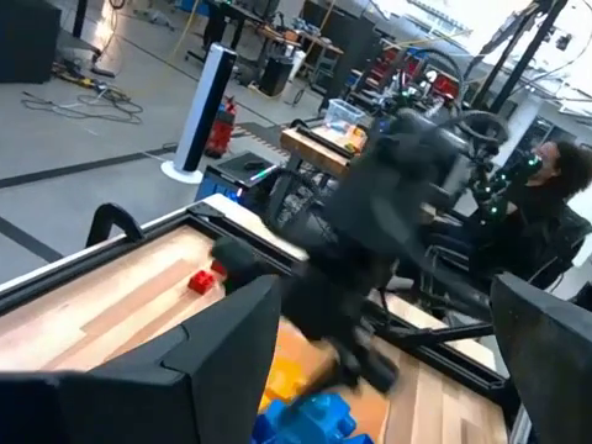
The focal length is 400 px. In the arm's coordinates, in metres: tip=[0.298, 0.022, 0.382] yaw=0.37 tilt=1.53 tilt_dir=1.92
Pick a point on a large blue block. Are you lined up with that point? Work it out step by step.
Large blue block: at (321, 424)
Where the gripper would land if it went straight down: below the image
Offset right in the image ≈ 0.102 m
Offset up in the image ≈ 0.246 m
Image right, in the arm's axes = (cos(yaw), sin(yaw)) = (cos(0.37), sin(0.37)) = (0.932, 0.362)
Image up, in the arm's axes = (-sin(yaw), cos(yaw)) = (-0.362, 0.932)
Move = offset right × image right + offset up × image up = 0.102 × (0.932, 0.362) + 0.246 × (-0.362, 0.932) = (0.006, 0.266) m
New position = tip + move = (0.298, 0.022) + (0.006, 0.266) = (0.304, 0.288) m
Distance to move = √(0.006² + 0.266²) = 0.266 m
Lined up (within 0.02 m)? 0.266 ≥ 0.02, so no
